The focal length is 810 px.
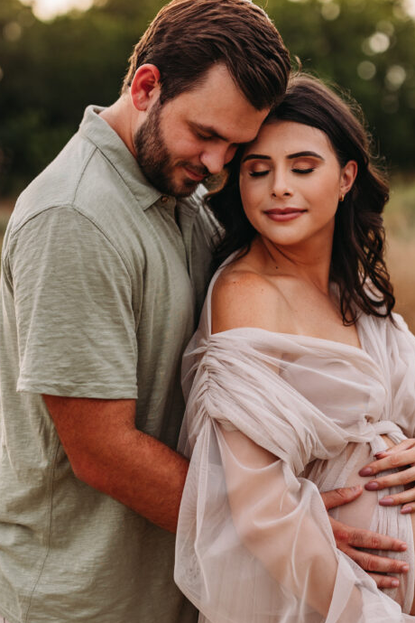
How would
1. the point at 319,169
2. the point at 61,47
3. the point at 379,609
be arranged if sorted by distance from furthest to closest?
the point at 61,47
the point at 319,169
the point at 379,609

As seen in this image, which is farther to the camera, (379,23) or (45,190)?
(379,23)

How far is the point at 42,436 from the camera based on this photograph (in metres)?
2.09

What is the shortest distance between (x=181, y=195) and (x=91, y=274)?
0.44 m

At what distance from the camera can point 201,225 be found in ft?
8.18

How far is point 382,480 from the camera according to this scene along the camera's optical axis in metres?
2.18

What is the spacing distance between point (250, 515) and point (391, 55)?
19530 millimetres

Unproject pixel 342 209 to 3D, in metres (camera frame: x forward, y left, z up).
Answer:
(2.58, -0.43, 0.32)

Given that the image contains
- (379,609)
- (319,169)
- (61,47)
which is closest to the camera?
(379,609)

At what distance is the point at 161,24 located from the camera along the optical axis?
7.23 ft

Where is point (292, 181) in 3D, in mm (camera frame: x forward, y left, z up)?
(2292, -241, 366)

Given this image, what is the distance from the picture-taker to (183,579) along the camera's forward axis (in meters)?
2.03

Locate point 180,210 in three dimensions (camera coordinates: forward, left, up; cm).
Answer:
(236, 8, 29)

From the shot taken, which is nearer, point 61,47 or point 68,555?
point 68,555

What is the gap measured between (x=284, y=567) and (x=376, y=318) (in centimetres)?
89

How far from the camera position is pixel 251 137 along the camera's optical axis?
7.33 feet

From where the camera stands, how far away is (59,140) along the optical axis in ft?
56.6

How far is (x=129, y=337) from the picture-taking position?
1971 millimetres

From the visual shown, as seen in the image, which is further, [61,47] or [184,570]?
[61,47]

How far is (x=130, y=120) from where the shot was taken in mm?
2212

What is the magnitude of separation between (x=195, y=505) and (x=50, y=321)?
574 millimetres

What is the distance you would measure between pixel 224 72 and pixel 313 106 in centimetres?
36

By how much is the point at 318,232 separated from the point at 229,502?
2.93 feet
